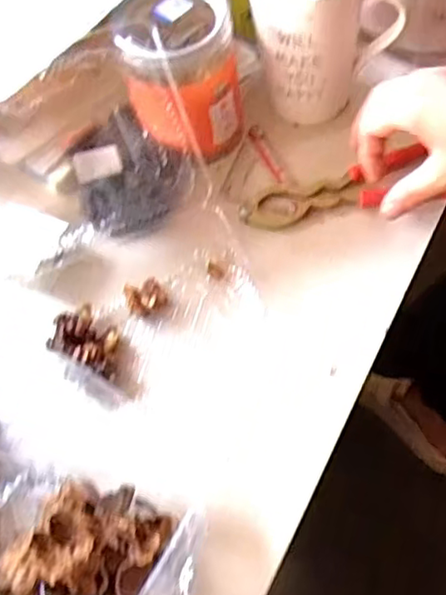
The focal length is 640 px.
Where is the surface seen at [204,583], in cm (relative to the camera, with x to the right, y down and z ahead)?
(-1.1, 17.0, 37.5)

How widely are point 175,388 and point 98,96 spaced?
225 mm

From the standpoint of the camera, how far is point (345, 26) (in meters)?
0.470

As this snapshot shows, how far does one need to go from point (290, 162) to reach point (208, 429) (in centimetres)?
23.0

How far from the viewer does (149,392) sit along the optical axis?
441 millimetres

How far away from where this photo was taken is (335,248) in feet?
1.587

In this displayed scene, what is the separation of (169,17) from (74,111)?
0.336 ft

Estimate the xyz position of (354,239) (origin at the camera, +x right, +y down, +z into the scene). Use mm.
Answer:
(100, -44, 484)

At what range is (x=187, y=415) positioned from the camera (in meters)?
0.431

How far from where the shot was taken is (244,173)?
52.0 cm

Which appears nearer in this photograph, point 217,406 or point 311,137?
point 217,406

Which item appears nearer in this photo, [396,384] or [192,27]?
[192,27]

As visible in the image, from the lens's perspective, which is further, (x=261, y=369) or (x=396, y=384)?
(x=396, y=384)

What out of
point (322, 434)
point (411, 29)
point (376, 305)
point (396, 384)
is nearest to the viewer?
point (322, 434)

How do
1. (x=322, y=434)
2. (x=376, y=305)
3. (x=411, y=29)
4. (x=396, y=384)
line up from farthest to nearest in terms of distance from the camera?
(x=396, y=384) → (x=411, y=29) → (x=376, y=305) → (x=322, y=434)

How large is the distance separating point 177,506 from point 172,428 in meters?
0.053

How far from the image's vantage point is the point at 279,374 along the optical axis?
43.1cm

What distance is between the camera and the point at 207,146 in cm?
50.6

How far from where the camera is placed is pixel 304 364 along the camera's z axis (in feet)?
1.415

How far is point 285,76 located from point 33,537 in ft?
1.187

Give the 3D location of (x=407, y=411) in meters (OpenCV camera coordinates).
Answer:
(0.223, 0.138, 0.755)

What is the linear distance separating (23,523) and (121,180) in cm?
24.6

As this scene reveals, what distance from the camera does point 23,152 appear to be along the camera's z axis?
20.29 inches
